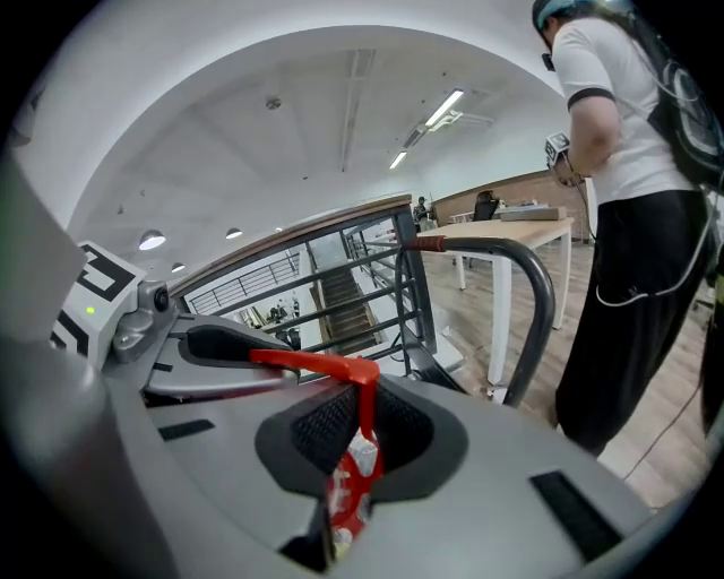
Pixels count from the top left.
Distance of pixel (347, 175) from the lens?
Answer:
~5.24 meters
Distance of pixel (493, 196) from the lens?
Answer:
~1.83 meters
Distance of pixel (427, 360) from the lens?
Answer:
~0.47 meters
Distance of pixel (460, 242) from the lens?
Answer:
~0.29 meters
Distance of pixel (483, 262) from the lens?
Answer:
~2.44 meters
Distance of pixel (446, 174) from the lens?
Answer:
~4.42 meters
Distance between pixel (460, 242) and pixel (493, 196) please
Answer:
~2.50 meters
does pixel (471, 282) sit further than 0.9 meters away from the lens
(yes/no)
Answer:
yes
